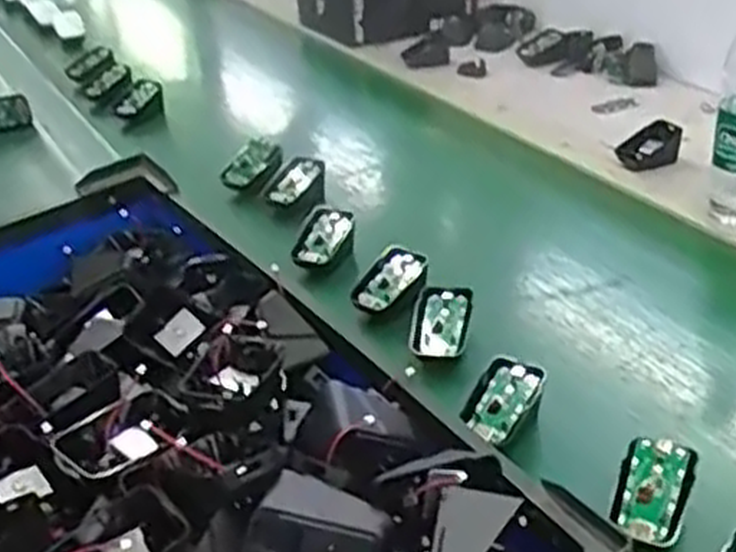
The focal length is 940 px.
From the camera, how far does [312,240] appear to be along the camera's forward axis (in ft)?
2.874

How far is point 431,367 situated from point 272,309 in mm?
142

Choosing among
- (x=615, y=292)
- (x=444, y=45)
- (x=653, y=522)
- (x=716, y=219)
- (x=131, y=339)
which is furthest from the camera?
(x=444, y=45)

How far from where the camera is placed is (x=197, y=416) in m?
0.532

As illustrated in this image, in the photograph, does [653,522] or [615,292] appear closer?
[653,522]

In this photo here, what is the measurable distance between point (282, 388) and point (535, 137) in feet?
2.273

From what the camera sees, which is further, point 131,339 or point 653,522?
point 131,339

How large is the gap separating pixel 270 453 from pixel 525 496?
129 millimetres

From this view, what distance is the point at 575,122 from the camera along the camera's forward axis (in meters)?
1.136

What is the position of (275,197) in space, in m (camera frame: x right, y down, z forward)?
(-0.093, -0.079, 0.975)

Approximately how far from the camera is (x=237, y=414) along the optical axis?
535 mm

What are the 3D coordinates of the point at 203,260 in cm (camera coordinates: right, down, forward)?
(-12.5, -1.1, 74.0)

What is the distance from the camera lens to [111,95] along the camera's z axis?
135.6 centimetres

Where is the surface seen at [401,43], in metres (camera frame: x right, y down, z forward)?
(0.055, -0.366, 1.509)

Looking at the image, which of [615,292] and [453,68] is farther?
[453,68]

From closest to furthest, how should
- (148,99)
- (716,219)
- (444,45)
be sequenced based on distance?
(716,219)
(148,99)
(444,45)

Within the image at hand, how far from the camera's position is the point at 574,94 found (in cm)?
123.5

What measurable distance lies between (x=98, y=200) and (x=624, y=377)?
49.7 centimetres

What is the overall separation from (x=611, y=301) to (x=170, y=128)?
30.42 inches

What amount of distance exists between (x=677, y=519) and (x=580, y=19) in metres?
1.000

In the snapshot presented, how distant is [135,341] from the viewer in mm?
601

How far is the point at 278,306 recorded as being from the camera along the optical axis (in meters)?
0.656

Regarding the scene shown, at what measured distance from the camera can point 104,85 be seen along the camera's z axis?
1.372 metres
